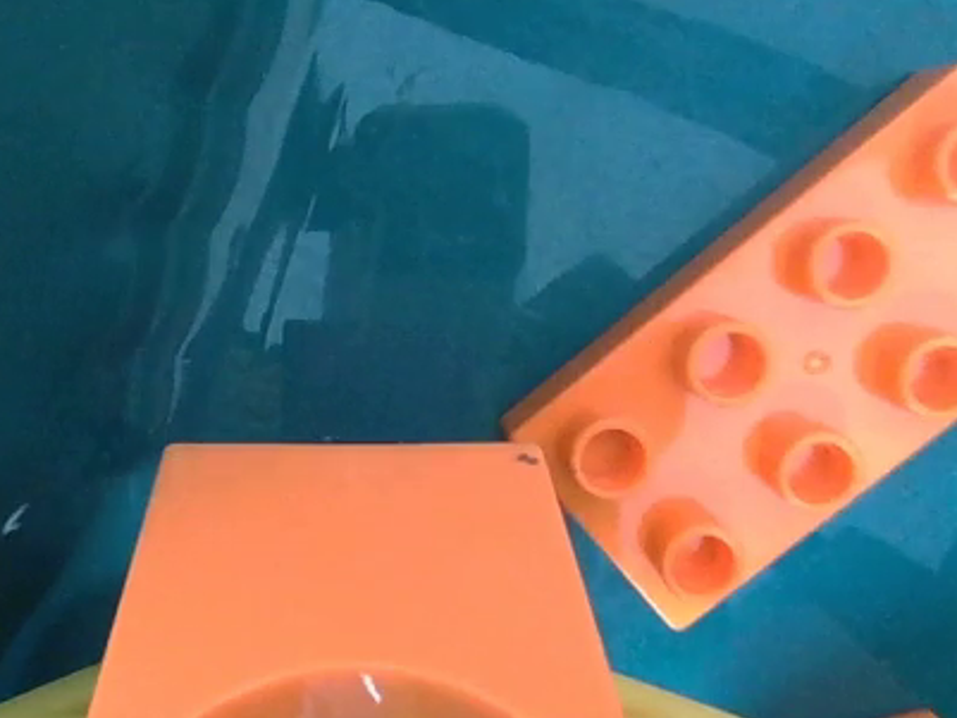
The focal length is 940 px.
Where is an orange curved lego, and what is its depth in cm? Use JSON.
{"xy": [342, 628], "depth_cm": 6.1}
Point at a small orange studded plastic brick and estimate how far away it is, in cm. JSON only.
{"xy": [931, 254], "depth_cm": 10.1}
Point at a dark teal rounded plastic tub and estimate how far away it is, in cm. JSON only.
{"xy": [225, 110], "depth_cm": 10.4}
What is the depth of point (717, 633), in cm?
12.0
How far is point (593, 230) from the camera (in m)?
0.112
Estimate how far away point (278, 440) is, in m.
0.118
